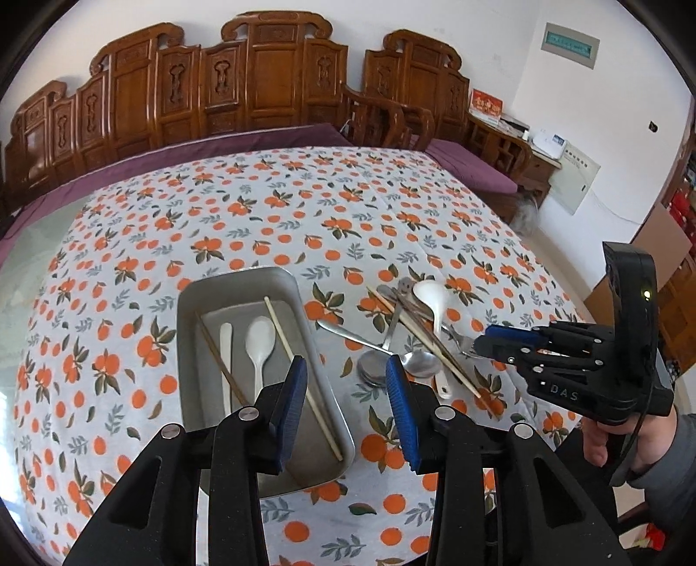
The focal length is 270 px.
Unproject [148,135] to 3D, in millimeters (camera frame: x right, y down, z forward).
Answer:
(-926, -751, 815)

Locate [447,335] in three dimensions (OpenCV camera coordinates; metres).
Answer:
(0.125, 0.049, 0.316)

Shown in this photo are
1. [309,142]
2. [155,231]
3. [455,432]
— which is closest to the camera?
[455,432]

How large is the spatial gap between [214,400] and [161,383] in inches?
2.64

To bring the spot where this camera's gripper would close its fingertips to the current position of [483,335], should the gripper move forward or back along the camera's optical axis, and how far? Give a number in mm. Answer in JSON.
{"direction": "forward", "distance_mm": 80}

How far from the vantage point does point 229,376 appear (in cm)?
23.4

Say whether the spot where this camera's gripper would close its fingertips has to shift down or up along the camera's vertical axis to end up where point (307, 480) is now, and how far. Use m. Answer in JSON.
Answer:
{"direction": "down", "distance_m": 0.126}

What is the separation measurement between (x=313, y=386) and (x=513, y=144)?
4.996 ft

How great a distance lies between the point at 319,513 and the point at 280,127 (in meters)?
1.36

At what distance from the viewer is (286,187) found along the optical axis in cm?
47.9

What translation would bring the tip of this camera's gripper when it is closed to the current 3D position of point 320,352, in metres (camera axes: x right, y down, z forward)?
(-0.028, 0.024, 0.148)

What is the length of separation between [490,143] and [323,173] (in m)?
1.23

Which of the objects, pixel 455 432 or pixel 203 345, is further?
pixel 203 345

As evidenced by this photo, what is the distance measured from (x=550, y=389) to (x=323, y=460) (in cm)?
19.4

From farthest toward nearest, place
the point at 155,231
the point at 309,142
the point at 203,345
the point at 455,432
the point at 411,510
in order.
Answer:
the point at 309,142 → the point at 155,231 → the point at 203,345 → the point at 411,510 → the point at 455,432

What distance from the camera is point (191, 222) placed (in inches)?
15.00

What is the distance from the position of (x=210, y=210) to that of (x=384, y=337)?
0.36m

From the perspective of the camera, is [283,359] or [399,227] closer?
[283,359]

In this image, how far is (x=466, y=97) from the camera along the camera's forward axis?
3.975ft

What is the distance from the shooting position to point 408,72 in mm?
1048

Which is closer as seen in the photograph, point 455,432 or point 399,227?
point 455,432

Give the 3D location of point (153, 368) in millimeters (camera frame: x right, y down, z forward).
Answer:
(-210, 78, 226)

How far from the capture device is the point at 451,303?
0.35m

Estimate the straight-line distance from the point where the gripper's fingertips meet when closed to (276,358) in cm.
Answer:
15.2

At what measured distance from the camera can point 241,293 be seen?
28.3 cm

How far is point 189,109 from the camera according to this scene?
0.84 metres

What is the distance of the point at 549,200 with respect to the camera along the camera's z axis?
1.40 metres
